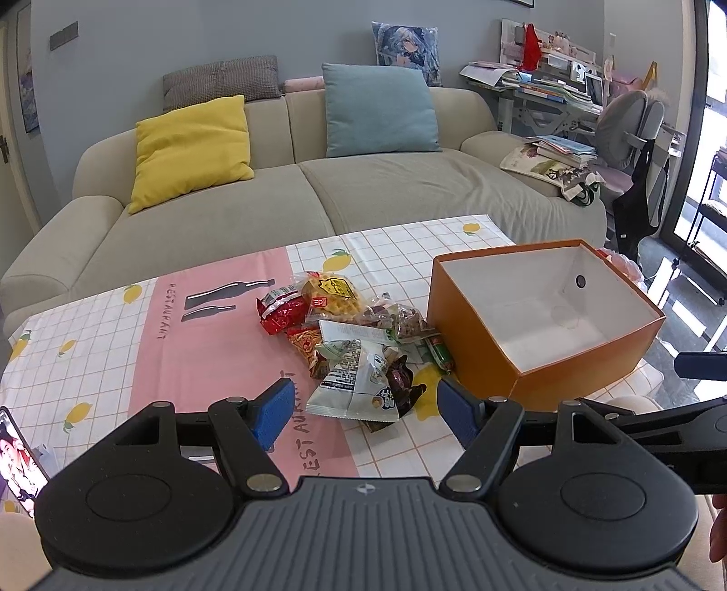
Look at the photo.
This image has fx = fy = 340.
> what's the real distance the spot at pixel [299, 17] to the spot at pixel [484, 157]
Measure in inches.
Close to 40.6 inches.
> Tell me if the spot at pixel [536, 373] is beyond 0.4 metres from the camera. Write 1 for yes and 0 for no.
0
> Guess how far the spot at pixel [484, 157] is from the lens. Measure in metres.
About 1.270 metres from the camera.
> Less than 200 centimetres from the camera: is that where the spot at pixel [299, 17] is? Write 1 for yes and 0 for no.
1
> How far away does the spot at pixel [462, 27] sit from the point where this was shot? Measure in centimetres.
Estimated at 124.5 centimetres.
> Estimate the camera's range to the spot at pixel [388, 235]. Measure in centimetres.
Its depth is about 73.0 centimetres.
